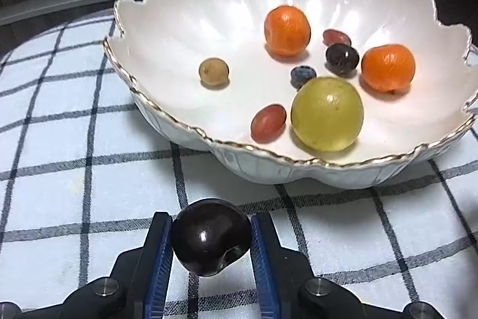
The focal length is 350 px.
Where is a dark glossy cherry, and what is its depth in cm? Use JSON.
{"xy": [211, 244], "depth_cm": 11.0}
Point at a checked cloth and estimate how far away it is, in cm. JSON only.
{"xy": [35, 178], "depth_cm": 21.8}
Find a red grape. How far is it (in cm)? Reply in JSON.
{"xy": [268, 122], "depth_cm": 22.3}
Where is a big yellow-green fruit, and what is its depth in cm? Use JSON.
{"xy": [326, 113], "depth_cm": 19.7}
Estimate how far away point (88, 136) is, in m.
0.246
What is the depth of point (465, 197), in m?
0.191
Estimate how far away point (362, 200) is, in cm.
20.1
